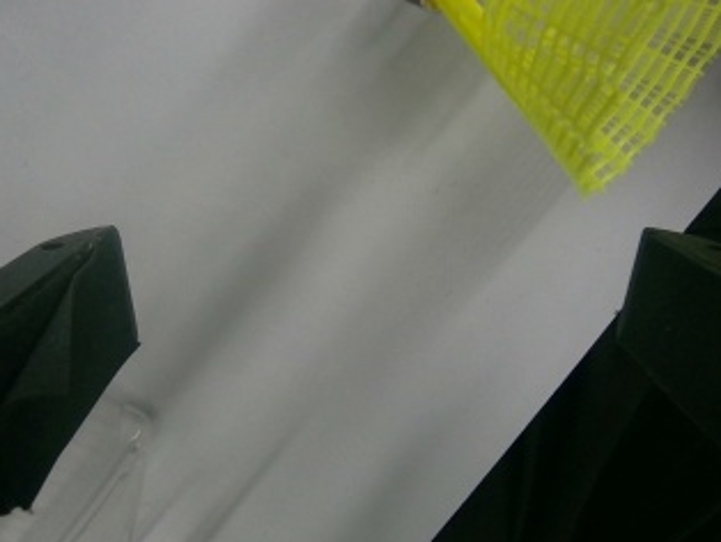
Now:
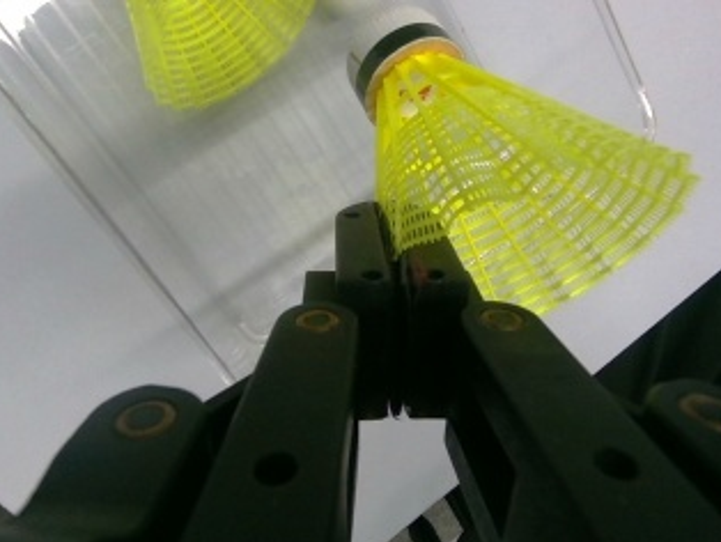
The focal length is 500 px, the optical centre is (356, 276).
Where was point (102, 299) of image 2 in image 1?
out of view
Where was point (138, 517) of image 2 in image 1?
on the gripper
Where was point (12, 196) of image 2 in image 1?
out of view
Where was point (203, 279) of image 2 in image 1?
out of view
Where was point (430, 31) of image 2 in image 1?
out of view
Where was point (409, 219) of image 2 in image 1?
moved
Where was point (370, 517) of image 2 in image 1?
out of view
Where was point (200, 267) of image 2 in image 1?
out of view
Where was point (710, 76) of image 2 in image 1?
[441, 189]
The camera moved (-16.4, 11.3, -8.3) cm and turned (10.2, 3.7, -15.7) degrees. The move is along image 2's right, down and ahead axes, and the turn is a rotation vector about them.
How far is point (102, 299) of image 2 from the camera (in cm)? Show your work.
Same point in image 1: out of view, so can't triangulate
Estimated depth ≈ 19.5 cm
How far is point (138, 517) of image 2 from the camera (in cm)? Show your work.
Same point in image 1: it moves with the camera, so can't triangulate
Estimated depth ≈ 4.8 cm
